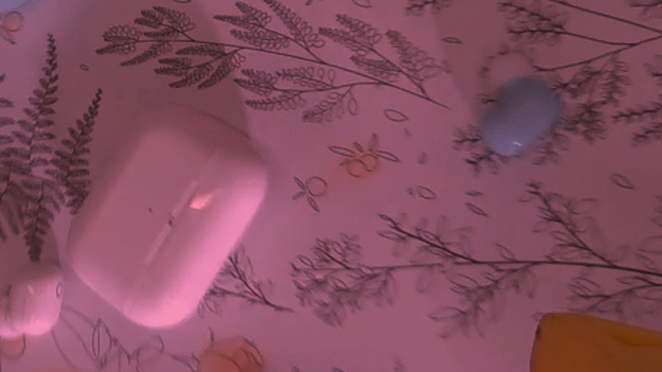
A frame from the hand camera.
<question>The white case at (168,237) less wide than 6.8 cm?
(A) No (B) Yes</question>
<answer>B</answer>
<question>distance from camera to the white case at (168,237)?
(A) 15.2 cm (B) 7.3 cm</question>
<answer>A</answer>
